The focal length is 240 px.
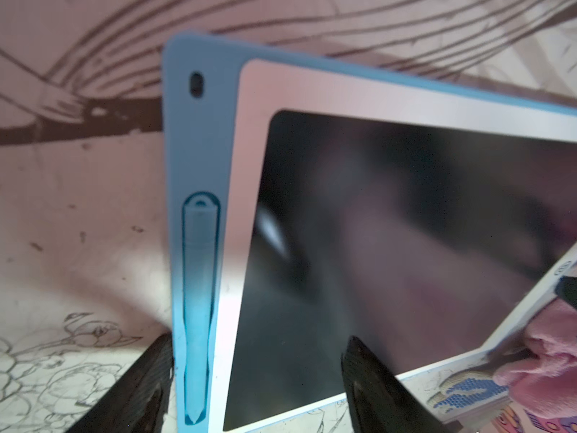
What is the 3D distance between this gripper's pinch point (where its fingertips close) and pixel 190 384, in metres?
0.04

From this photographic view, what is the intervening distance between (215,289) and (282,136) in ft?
0.16

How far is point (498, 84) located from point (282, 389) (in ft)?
0.50

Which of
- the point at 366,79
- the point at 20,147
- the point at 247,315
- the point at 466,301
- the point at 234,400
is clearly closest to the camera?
the point at 20,147

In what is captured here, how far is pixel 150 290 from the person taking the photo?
0.07 meters

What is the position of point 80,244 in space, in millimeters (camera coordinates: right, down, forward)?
(-54, 7, 57)

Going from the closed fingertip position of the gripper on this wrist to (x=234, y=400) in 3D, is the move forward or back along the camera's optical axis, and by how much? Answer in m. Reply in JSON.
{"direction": "forward", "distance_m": 0.025}

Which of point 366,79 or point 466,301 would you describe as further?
point 466,301

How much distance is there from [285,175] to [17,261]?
0.233 feet

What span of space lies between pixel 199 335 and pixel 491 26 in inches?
4.95

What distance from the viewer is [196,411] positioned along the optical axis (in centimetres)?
11.2

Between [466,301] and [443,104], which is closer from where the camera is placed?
[443,104]

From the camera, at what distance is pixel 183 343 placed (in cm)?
8.5

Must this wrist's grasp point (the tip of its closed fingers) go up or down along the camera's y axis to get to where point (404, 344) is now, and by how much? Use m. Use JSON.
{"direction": "down", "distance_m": 0.025}

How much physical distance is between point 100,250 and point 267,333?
6.9cm

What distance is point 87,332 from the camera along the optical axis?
0.07 meters

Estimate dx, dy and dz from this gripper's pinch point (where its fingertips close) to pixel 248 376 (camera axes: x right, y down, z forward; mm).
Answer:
(-8, 22, 18)

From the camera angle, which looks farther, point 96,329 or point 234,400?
point 234,400

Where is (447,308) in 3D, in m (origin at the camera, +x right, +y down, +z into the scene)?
(0.091, 0.050, 0.155)

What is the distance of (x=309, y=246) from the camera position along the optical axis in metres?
0.09

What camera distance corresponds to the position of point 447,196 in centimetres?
9.7

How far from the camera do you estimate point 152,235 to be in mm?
64

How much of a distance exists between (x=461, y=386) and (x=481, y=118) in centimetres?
30.9

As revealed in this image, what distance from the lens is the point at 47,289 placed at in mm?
60

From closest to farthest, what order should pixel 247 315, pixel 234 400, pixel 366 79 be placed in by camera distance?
1. pixel 366 79
2. pixel 247 315
3. pixel 234 400

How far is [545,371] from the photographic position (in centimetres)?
26.1

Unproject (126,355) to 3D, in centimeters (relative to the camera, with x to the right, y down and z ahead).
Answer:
(-6.0, 4.8, 8.3)
